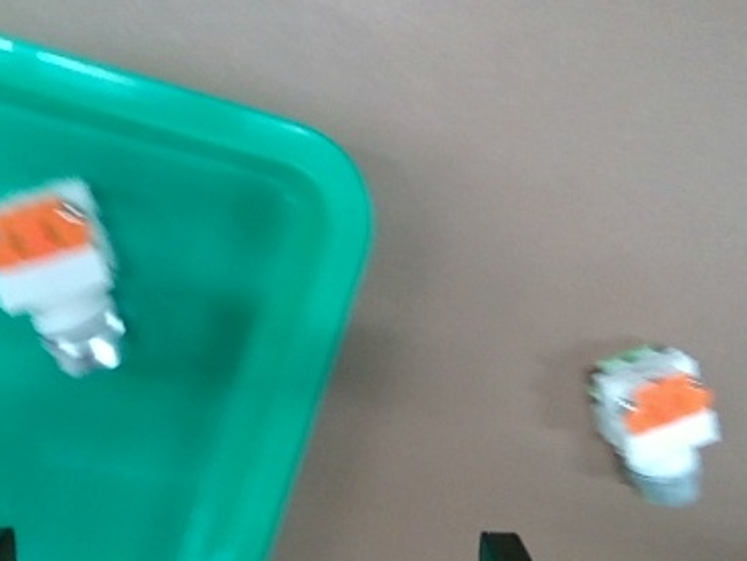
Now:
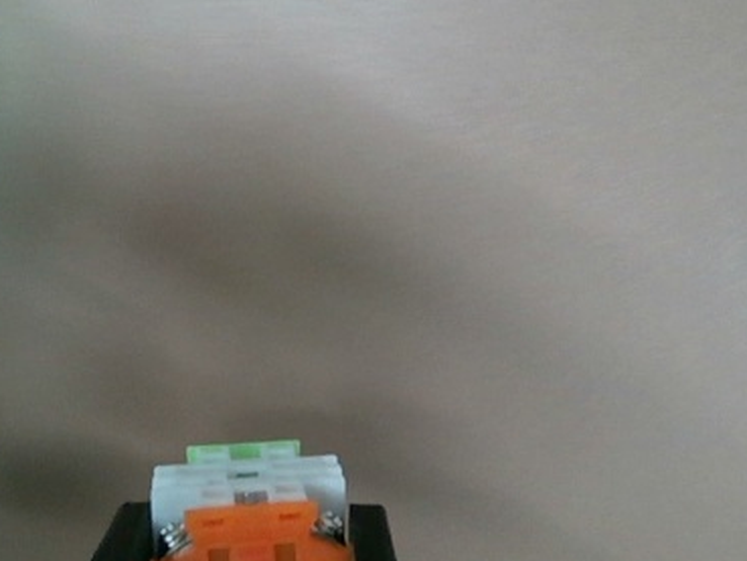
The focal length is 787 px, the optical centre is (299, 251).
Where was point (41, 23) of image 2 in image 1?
[413, 170]
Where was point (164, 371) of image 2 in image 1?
[502, 360]
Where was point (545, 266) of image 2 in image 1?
[723, 245]
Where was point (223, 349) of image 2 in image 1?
[536, 338]
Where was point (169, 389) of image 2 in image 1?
[506, 370]
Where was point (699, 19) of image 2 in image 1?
out of view
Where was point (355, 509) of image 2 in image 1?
on the gripper
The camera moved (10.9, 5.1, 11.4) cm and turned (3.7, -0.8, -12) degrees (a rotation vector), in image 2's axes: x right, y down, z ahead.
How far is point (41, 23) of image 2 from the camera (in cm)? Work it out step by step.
In image 1: (413, 170)
Lens distortion: small
Corrected for the turn = (413, 170) rotated by (-3.7, 0.8, 12) degrees = (433, 247)
Parallax in x = 433 - 41 = 392 px
Pixels from centre = 433 - 299 = 134 px
Depth = (focal length × move right - pixels from centre × move ahead) / parallax = (787 × 10.9 - 134 × 11.4) / 392 = (8578.3 - 1527.6) / 392 = 7050.7 / 392 = 18.0 cm
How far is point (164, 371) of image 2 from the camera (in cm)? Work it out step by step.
In image 1: (502, 360)
Lens distortion: small
Corrected for the turn = (502, 360) rotated by (-3.7, 0.8, 12) degrees = (483, 454)
Parallax in x = 483 - 164 = 319 px
Pixels from centre = 483 - 299 = 184 px
Depth = (focal length × move right - pixels from centre × move ahead) / parallax = (787 × 10.9 - 184 × 11.4) / 319 = (8578.3 - 2097.6) / 319 = 6480.7 / 319 = 20.3 cm
